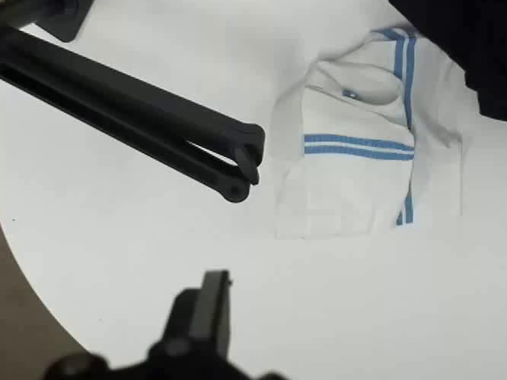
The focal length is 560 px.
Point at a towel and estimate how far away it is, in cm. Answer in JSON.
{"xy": [377, 145], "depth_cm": 66.2}
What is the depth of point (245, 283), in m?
0.83
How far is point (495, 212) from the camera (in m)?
0.76
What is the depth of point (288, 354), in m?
0.90
